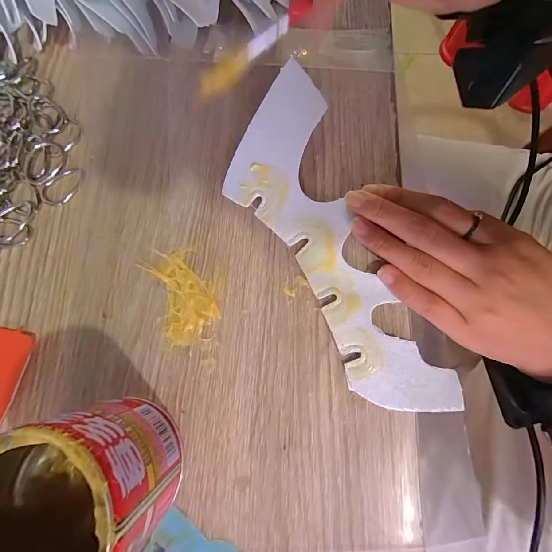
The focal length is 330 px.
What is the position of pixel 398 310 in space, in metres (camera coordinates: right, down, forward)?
(0.069, 0.018, 0.186)

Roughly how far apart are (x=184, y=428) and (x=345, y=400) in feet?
0.276

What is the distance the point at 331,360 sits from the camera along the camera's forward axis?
0.183 m

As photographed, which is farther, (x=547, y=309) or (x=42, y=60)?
(x=42, y=60)

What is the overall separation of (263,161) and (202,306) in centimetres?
9.2

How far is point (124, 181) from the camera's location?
0.208 meters

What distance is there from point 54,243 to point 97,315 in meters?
0.054

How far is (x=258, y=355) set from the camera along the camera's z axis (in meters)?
0.186

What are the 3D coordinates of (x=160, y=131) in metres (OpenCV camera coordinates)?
(-0.076, -0.096, 0.213)

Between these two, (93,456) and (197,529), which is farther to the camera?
(197,529)

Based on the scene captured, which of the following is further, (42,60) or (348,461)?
(42,60)

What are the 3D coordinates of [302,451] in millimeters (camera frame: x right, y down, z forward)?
(14, 87, 176)

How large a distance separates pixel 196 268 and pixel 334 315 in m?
0.084

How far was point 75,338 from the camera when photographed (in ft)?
0.630

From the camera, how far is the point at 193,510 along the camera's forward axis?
0.174 m

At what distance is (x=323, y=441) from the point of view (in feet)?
0.581

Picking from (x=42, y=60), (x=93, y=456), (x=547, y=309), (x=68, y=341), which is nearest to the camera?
(x=93, y=456)

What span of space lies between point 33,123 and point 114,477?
217 mm

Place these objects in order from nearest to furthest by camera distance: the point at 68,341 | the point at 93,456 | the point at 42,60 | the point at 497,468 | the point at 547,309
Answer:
the point at 93,456 → the point at 547,309 → the point at 68,341 → the point at 42,60 → the point at 497,468

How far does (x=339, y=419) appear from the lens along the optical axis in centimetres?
17.8

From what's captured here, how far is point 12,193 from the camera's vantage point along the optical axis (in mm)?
208

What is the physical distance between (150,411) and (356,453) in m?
0.104

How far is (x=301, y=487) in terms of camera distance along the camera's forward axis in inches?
6.81
